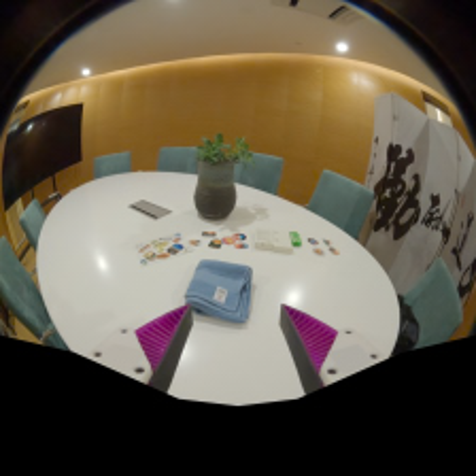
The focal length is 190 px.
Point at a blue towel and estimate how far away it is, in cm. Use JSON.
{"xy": [222, 290], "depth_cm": 48.4}
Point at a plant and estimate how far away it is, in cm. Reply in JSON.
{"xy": [213, 151], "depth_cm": 68.3}
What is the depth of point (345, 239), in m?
0.852
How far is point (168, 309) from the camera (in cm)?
45.0
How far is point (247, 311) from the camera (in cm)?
45.3
